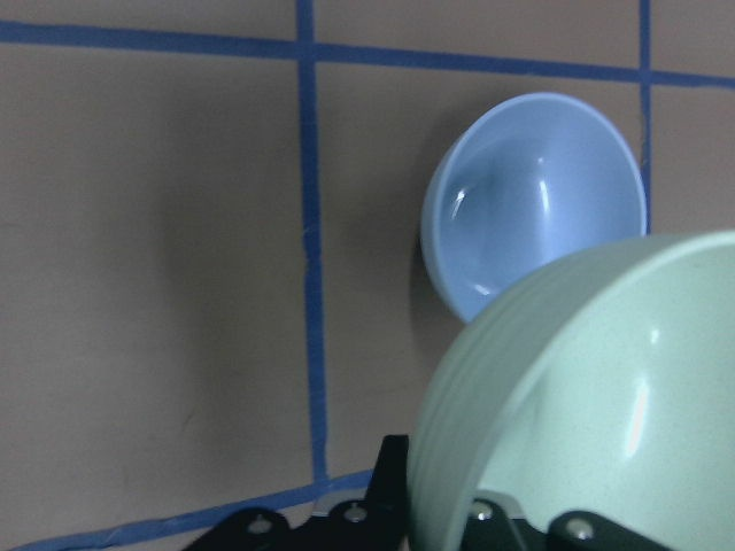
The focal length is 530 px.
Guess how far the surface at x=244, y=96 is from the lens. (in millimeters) 275
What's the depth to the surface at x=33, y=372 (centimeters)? 24.9
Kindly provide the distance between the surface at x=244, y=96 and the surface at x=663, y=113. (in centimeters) 29.0
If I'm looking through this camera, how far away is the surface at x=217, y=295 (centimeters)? 27.6
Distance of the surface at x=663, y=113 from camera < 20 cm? No.
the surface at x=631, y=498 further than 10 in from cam No.
